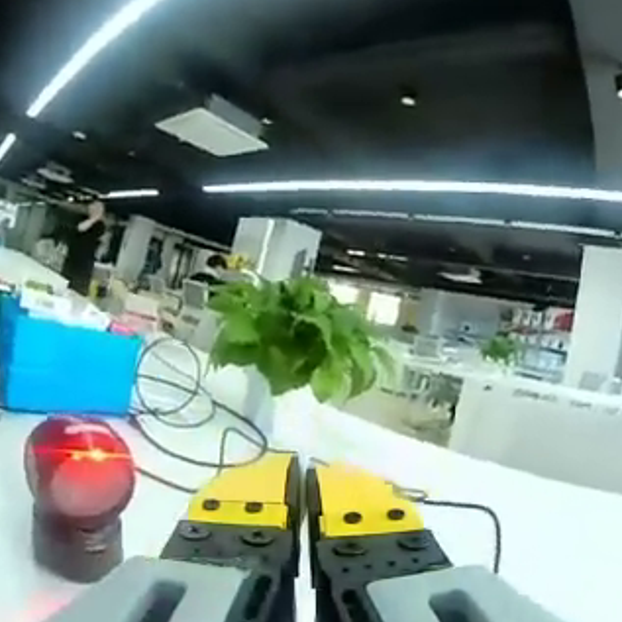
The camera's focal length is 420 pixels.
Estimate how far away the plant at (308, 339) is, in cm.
76.8
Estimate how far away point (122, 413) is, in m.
0.591
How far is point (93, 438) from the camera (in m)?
0.251
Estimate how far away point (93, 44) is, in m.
2.644
